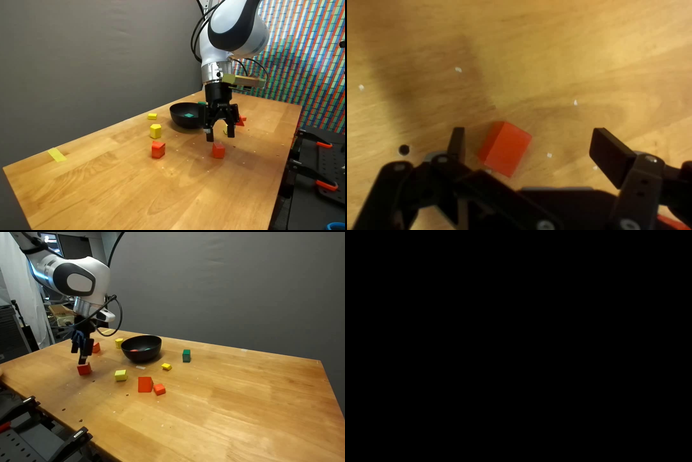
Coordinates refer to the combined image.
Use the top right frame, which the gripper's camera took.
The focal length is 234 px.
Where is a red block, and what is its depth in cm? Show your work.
Location: (508, 150)
Edge pixels: (493, 170), (514, 125)
Size in the image = √((514 - 493)² + (170 - 125)²) = 50 px
Physical size ≈ 3.9 cm
Depth = focal length · physical size / size in the image = 234 · 3.9 / 50 = 18.3 cm
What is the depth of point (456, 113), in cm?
21.0
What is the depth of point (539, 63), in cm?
22.4
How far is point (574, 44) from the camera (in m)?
0.231
